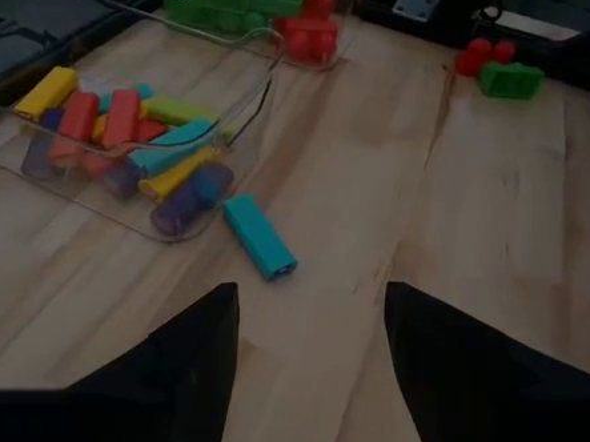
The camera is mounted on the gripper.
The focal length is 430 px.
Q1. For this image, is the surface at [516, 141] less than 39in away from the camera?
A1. Yes.

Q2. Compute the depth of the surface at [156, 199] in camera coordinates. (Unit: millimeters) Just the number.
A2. 344

